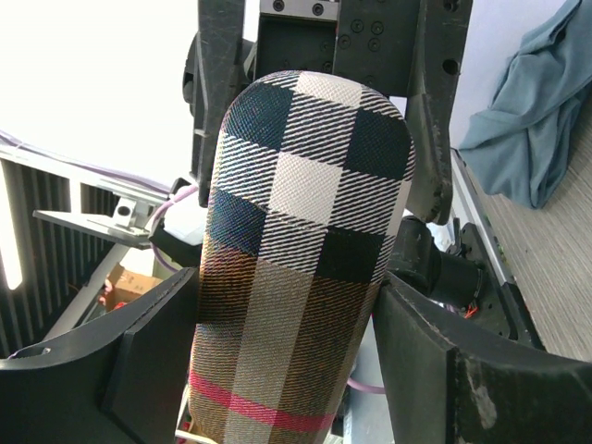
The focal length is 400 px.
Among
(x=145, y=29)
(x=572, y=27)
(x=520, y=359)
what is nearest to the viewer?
(x=520, y=359)

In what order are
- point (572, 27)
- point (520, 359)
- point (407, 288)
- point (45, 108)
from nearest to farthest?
1. point (520, 359)
2. point (407, 288)
3. point (572, 27)
4. point (45, 108)

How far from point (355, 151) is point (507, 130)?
1.219 feet

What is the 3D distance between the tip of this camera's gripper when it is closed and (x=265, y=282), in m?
0.028

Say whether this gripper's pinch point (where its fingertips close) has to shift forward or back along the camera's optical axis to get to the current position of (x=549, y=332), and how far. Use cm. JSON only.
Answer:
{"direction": "forward", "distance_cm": 22.2}

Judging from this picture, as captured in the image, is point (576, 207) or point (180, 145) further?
point (180, 145)

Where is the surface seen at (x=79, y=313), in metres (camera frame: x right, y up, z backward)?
(-2.401, -1.008, -4.359)

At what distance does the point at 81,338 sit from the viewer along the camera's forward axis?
0.080 metres

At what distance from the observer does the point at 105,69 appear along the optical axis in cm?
69.8

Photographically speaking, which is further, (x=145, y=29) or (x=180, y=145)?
(x=180, y=145)

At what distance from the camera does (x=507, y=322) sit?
416mm

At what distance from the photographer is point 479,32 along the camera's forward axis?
23.67 inches

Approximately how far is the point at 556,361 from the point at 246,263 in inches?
3.23

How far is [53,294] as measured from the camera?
406.8cm

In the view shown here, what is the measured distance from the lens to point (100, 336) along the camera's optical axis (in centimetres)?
8.1

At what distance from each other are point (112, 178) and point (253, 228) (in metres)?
0.822

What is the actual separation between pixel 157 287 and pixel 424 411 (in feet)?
0.259

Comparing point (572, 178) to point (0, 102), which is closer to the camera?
point (572, 178)

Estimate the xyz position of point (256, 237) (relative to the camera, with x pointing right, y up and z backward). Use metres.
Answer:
(-0.012, -0.005, -0.118)

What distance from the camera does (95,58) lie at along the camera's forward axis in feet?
2.255

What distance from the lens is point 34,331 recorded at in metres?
3.915

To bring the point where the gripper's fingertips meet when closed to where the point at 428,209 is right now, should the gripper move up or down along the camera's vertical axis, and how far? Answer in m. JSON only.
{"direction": "up", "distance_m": 0.024}

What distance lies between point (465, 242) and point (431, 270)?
0.117 m

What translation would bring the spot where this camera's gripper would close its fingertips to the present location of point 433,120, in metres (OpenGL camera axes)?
(0.059, 0.060, -0.009)

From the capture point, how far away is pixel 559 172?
419 mm

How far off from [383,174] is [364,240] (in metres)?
0.020

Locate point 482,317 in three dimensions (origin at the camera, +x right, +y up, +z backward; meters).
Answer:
(0.215, -0.111, -0.461)
